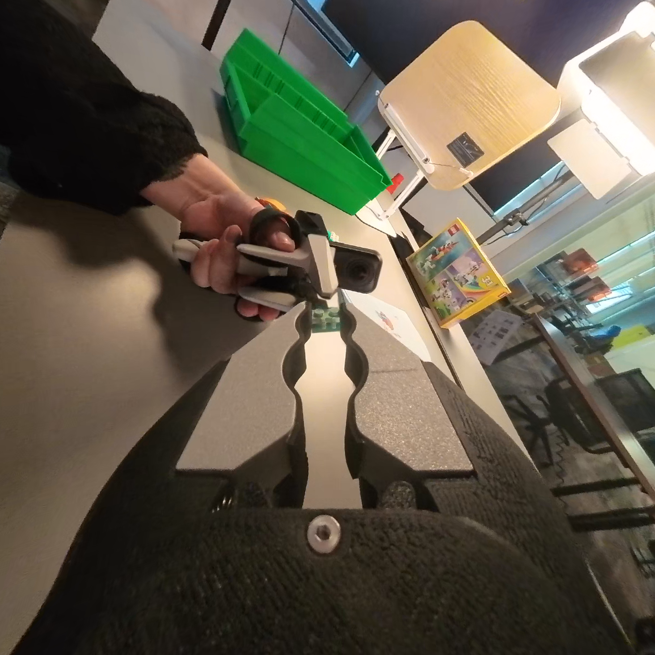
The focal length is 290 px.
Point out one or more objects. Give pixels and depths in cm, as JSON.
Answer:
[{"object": "grey table", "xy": [73, 322], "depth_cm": 19.2}, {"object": "wooden-backed chair", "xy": [468, 101], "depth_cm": 58.7}, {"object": "yellow lego box", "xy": [457, 277], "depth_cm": 60.9}, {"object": "open booklet", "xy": [389, 319], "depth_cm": 46.8}, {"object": "small green lego plate", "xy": [325, 318], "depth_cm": 15.5}]

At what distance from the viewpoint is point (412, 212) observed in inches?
143.79

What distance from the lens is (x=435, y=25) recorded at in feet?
4.152

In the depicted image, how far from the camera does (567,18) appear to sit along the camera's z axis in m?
1.321

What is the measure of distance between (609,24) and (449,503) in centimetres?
230.0

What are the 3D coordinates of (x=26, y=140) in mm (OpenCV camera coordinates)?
(-196, -122, 191)

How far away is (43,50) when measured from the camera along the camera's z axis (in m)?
0.187

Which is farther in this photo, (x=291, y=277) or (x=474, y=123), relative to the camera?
(x=474, y=123)

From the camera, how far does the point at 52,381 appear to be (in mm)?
169

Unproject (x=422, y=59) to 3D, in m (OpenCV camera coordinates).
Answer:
(0.211, -0.596, 0.659)

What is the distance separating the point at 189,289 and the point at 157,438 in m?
0.220

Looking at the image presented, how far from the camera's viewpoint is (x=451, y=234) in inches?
24.96

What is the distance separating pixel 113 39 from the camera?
40.0 cm

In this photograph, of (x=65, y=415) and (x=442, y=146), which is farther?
(x=442, y=146)

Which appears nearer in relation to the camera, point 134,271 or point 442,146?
point 134,271

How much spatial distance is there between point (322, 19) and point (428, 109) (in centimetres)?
251.3

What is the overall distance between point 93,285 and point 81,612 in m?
0.228

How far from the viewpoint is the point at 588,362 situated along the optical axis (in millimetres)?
4869
